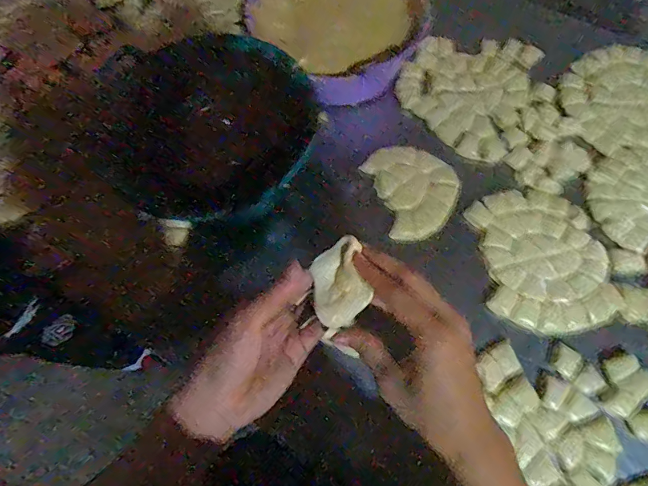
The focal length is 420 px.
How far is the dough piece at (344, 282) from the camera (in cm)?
33.2
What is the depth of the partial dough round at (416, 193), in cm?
65.8
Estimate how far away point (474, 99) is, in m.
0.713
